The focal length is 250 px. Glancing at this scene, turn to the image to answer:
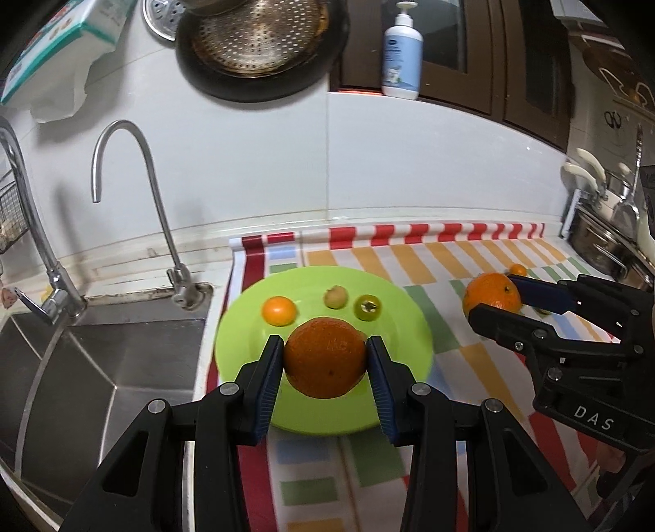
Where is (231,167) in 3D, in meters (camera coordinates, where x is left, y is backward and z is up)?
(0.135, -0.320, 0.160)

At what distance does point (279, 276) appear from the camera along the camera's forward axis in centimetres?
32.0

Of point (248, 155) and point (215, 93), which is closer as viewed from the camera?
point (215, 93)

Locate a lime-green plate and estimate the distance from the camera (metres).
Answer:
(242, 336), 0.245 metres

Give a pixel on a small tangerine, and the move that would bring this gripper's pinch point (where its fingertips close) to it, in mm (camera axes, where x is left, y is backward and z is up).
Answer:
(279, 312), offset (46, -126, 0)

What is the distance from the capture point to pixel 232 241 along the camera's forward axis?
366mm

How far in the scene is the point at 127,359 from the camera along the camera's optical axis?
24.7 centimetres

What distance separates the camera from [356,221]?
15.90 inches

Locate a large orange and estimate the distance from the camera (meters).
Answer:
(324, 357), 0.104 meters

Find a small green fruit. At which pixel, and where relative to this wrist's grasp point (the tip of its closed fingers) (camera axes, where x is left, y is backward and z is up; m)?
(367, 307), offset (-0.047, -0.137, 0.003)

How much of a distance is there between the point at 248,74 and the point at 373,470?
16.46 inches

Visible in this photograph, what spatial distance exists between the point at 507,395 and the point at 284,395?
0.740 ft

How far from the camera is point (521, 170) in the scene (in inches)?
15.25

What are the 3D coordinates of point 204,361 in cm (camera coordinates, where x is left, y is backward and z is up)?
(12.9, -23.7, -8.9)

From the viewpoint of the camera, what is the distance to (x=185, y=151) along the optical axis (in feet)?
0.945

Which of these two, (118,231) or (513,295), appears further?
(118,231)

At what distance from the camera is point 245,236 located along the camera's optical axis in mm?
367

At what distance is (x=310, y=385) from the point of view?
0.339ft

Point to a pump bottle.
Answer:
[401,49]

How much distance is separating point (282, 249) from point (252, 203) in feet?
0.288

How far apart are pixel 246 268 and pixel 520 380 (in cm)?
39.8

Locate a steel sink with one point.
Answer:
(90,368)
